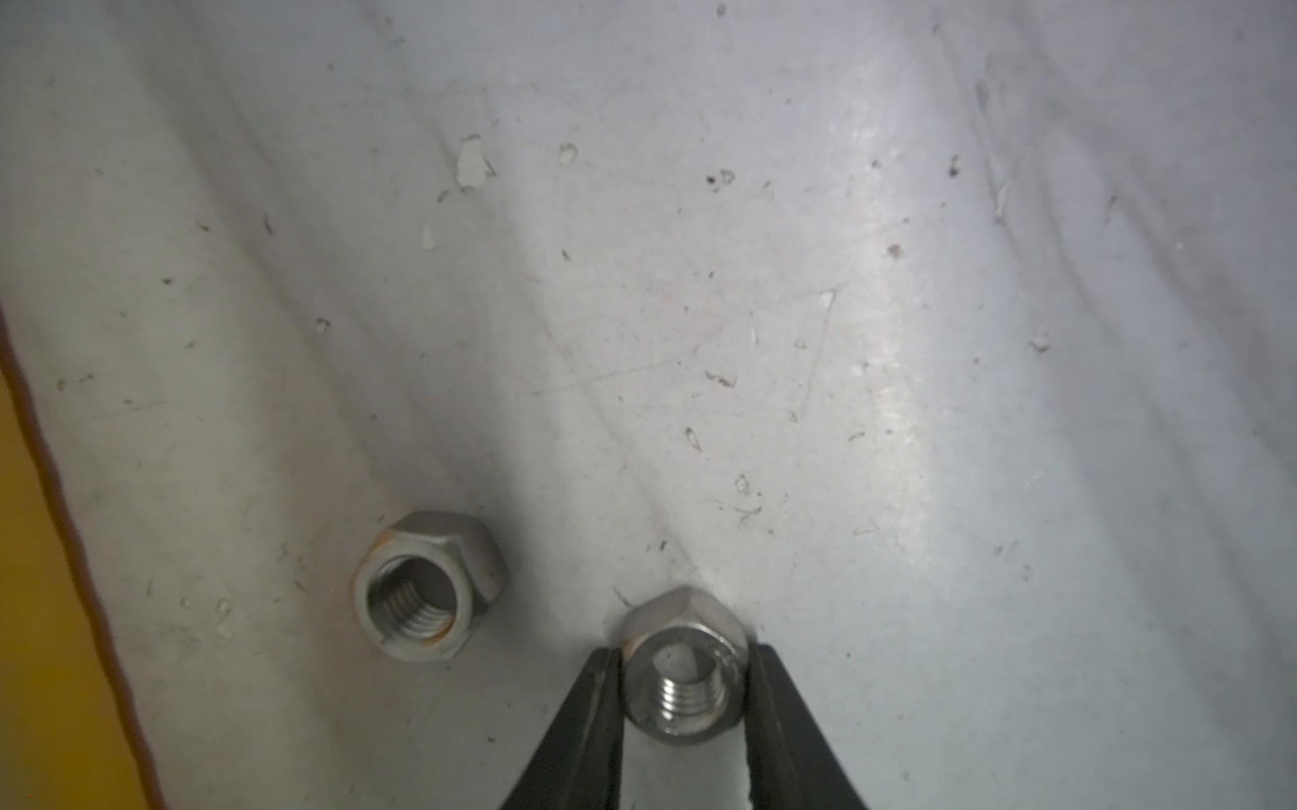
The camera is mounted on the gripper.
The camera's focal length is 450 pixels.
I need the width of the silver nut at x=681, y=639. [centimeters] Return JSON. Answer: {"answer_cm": 2.3}
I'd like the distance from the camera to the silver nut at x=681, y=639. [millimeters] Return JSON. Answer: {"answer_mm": 83}
